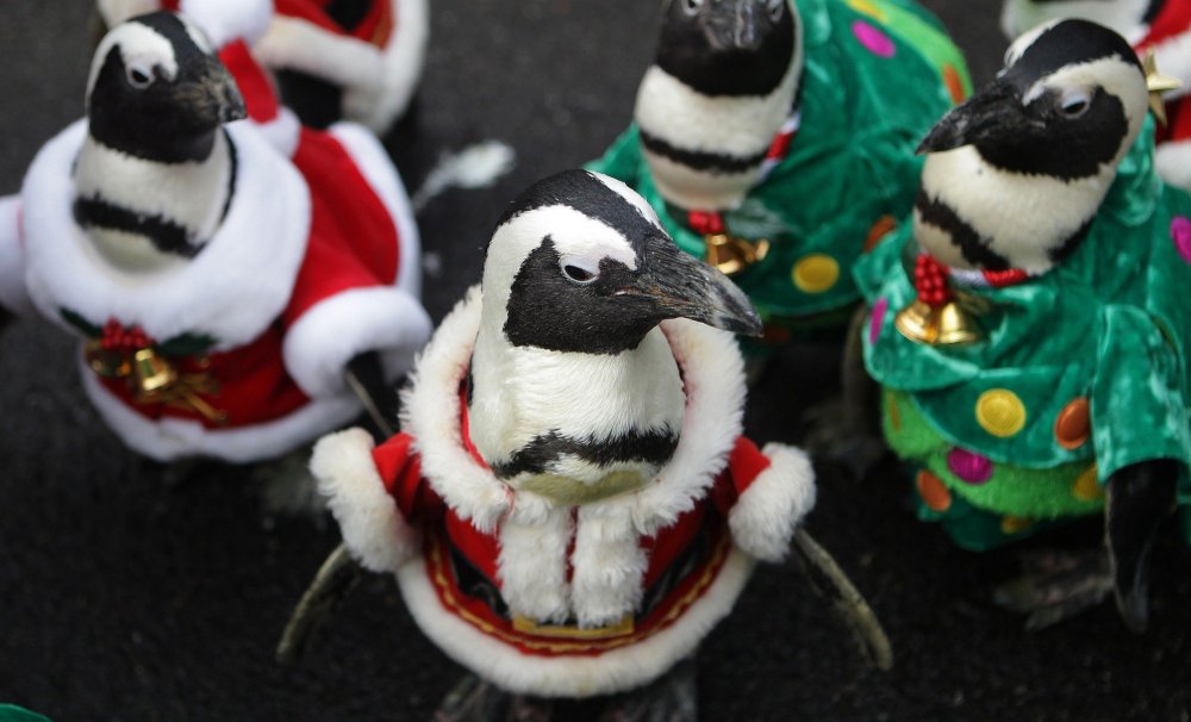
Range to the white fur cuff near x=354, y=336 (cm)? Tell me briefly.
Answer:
122.1 cm, roughly.
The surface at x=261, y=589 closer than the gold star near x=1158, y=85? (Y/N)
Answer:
N
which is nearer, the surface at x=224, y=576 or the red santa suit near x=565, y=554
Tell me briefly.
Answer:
Closer: the red santa suit near x=565, y=554
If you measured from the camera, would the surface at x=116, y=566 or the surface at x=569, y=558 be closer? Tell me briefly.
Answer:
The surface at x=569, y=558, I think.
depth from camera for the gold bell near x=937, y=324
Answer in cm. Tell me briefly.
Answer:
117.5 cm, roughly.
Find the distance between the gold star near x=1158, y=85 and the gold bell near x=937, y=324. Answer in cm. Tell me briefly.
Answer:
I'd say 19.1 cm.
